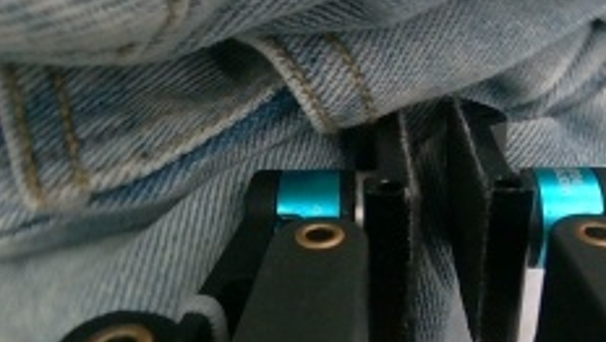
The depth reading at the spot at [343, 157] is 10.5 cm.
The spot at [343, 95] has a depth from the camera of 9.4 cm.
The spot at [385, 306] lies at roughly 8.6 cm from the camera.
